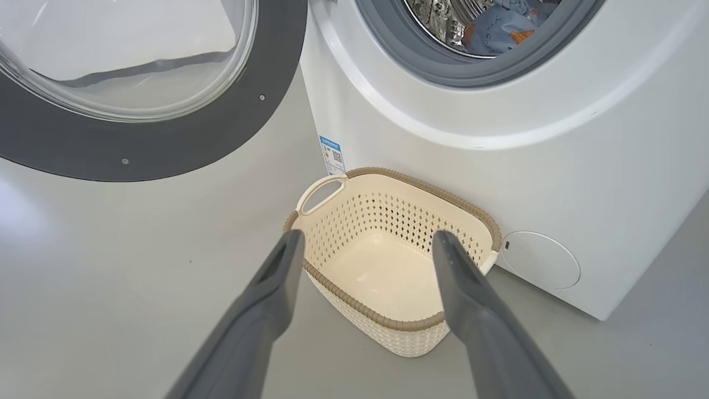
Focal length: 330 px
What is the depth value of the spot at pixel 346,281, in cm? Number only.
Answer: 54.9
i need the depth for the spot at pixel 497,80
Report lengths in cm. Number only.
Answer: 35.4
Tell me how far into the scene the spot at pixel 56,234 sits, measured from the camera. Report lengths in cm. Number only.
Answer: 75.0
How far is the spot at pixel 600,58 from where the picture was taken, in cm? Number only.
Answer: 27.3
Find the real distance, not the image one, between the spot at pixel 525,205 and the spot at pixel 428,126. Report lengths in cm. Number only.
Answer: 16.4
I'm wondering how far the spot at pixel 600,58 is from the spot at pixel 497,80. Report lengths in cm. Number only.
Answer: 10.0
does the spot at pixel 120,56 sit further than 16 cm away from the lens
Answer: Yes.
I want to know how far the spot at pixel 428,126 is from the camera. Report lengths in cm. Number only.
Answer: 45.7
